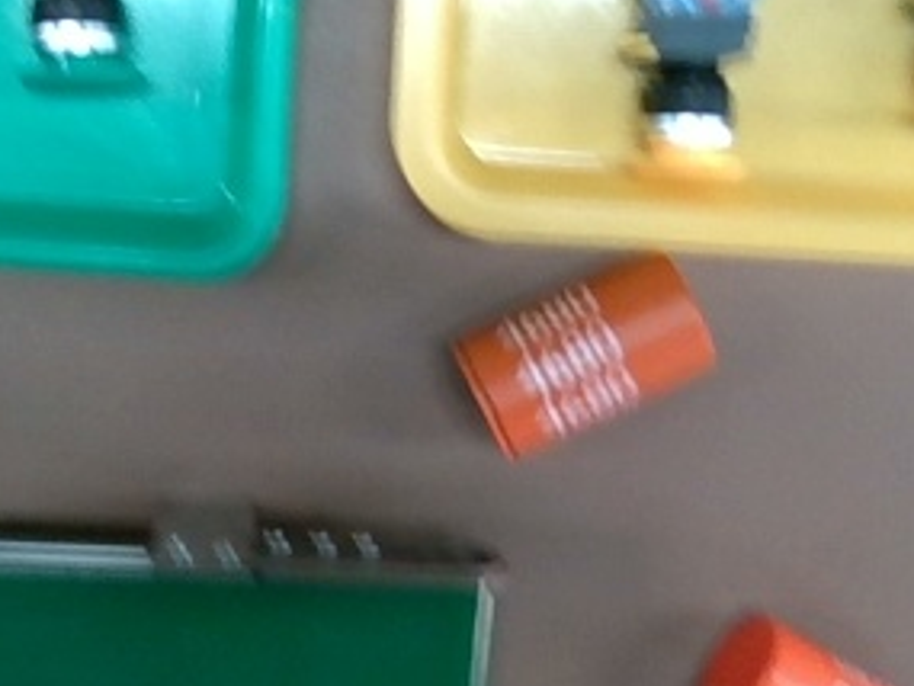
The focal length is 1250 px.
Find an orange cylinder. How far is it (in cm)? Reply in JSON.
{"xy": [614, 341], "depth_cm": 42.3}
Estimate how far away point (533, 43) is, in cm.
42.4
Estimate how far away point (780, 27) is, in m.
0.428
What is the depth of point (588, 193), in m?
0.424
